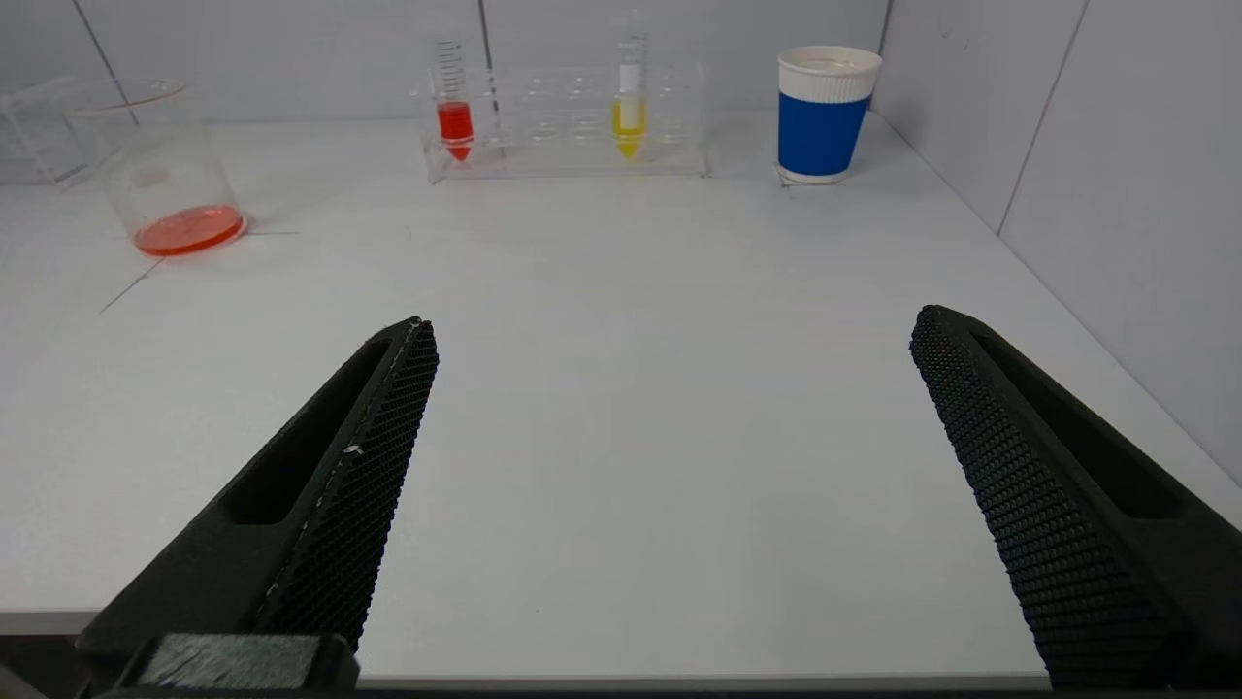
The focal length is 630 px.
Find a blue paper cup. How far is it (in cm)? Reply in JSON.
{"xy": [826, 71], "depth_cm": 45.4}
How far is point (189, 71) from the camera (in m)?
0.65
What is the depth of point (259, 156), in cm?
60.2
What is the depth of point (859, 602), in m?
0.23
